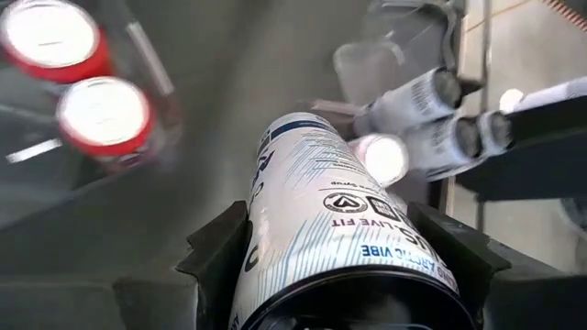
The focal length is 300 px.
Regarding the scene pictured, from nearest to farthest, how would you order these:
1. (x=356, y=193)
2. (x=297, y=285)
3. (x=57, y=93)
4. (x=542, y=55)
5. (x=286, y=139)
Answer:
(x=297, y=285)
(x=356, y=193)
(x=286, y=139)
(x=57, y=93)
(x=542, y=55)

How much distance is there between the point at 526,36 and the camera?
227.8cm

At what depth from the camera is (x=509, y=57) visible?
7.010 feet

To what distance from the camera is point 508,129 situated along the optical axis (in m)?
0.39

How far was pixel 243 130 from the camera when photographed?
1.331 ft

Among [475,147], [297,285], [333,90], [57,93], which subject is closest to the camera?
[297,285]

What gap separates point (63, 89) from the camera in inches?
9.43

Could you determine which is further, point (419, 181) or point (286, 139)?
point (419, 181)

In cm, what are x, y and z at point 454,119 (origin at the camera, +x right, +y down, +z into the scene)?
(18.4, -5.5, 34.7)

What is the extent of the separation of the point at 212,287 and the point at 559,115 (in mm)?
1758

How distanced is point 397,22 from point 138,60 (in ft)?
1.50

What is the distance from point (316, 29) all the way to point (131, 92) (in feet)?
1.10

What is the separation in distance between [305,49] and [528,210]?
2248mm

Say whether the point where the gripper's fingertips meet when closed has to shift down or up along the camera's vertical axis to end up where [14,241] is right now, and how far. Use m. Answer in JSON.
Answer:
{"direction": "down", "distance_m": 0.056}

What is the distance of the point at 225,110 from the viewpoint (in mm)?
400

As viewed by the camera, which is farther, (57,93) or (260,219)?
(57,93)

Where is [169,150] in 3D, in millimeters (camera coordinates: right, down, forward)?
(-158, -19, 363)

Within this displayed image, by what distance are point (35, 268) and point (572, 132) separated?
1.44 metres

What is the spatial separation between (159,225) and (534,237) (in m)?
2.44

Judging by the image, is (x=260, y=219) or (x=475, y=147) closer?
(x=260, y=219)

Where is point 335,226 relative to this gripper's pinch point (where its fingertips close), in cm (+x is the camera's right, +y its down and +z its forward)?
(-0.1, -0.4, -3.5)

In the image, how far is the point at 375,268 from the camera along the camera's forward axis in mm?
63

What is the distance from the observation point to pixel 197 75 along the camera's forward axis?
0.39m

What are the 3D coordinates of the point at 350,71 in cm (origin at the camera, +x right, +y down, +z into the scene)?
(8.8, -15.8, 49.1)

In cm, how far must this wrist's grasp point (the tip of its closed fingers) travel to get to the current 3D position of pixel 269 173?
2.8

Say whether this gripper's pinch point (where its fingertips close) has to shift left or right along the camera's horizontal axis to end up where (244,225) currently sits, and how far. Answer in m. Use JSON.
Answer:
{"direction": "left", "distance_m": 0.027}

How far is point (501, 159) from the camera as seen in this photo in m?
1.30
